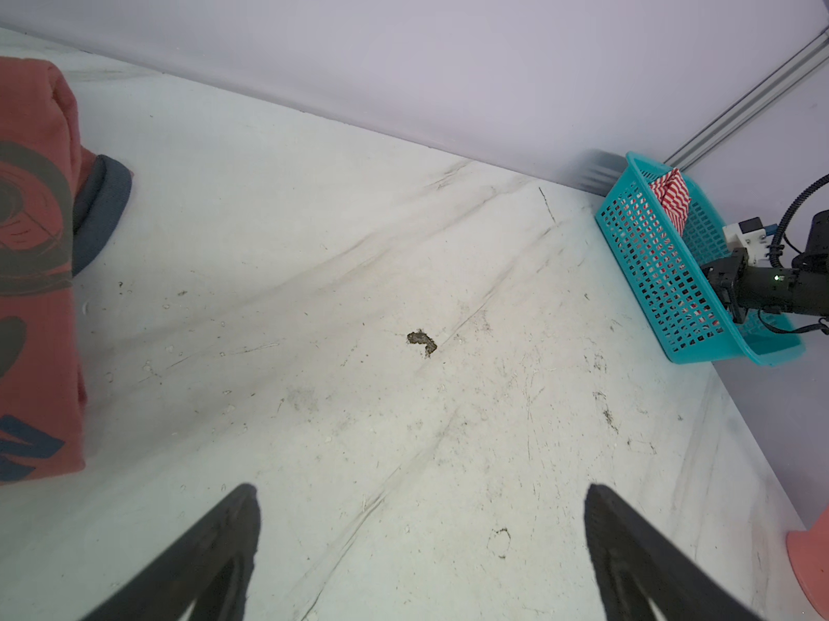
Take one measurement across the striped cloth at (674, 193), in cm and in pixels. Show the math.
Real size ≈ 8.6 cm
Opposite edges: (663, 175), (687, 216)
Size in the image = √((687 - 663)² + (216 - 175)²) = 48 px
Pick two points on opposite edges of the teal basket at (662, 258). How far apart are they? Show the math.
Real size ≈ 30.2 cm
Opposite edges: (621, 176), (739, 355)
Size in the image = √((739 - 621)² + (355 - 176)²) = 214 px
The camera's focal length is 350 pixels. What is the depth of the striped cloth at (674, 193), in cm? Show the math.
Depth = focal length × real size / size in the image = 350 × 8.6 / 48 = 62.7 cm
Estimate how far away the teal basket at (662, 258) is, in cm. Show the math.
Depth = focal length × real size / size in the image = 350 × 30.2 / 214 = 49.4 cm
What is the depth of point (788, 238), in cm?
58.8
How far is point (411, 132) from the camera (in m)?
0.496
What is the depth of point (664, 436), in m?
0.454
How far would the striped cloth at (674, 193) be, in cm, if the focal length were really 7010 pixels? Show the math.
Depth = focal length × real size / size in the image = 7010 × 8.6 / 48 = 1256.0 cm
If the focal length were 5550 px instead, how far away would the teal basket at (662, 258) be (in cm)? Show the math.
Depth = focal length × real size / size in the image = 5550 × 30.2 / 214 = 783.2 cm
